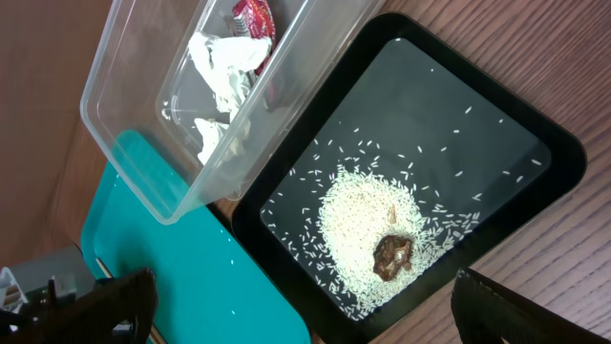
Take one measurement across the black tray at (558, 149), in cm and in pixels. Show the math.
Real size ~ 29.3 cm
Edges: (311, 326), (490, 77)
Apparent size = sqrt((490 - 311)**2 + (326 - 77)**2) = 307 px
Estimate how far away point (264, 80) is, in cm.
22.7
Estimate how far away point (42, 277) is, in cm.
53.4
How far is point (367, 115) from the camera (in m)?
0.296
